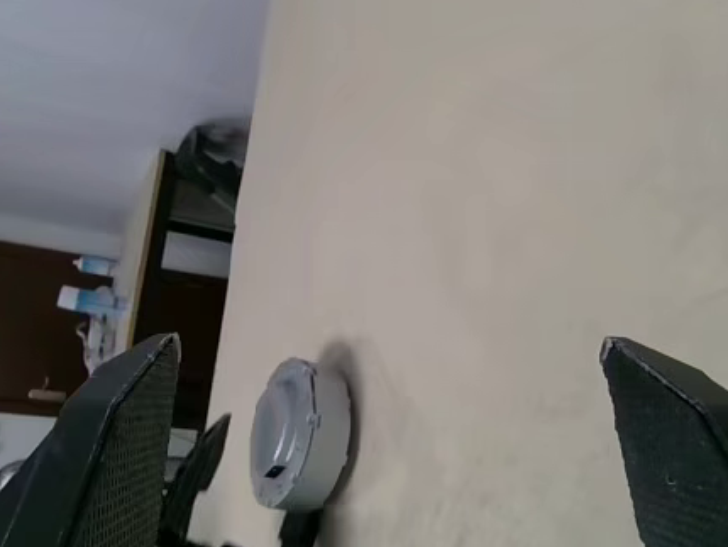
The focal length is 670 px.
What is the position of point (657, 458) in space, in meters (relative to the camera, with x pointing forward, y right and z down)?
(0.089, 0.038, 0.024)

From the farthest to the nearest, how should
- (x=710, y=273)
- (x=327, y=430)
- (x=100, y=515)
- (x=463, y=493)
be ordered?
(x=327, y=430) → (x=463, y=493) → (x=710, y=273) → (x=100, y=515)

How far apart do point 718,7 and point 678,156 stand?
0.041 m

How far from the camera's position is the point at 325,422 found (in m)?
0.364

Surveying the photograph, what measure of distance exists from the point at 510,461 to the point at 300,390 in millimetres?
170

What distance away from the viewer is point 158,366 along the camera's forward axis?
9.3cm

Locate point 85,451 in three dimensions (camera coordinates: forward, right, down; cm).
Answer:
(7.0, -3.0, 1.9)

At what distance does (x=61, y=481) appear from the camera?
6.7 centimetres

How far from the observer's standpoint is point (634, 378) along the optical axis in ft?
0.315

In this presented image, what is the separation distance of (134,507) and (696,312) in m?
0.151

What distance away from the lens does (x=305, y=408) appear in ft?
1.219

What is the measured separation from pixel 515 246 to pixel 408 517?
13.3 cm

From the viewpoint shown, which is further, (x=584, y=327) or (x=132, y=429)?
(x=584, y=327)

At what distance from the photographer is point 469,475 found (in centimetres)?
26.0

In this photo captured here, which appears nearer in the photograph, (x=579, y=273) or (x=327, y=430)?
(x=579, y=273)

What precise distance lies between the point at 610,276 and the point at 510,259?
5.2cm

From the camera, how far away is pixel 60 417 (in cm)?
7.6

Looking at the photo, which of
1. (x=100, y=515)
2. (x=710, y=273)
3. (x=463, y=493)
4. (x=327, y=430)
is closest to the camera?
(x=100, y=515)

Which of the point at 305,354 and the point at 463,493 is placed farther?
the point at 305,354

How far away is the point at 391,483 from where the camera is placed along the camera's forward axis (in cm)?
31.9

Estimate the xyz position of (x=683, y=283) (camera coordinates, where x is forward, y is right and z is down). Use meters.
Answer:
(0.182, 0.085, 0.003)

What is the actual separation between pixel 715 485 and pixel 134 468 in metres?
0.067

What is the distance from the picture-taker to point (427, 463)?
29.3 cm
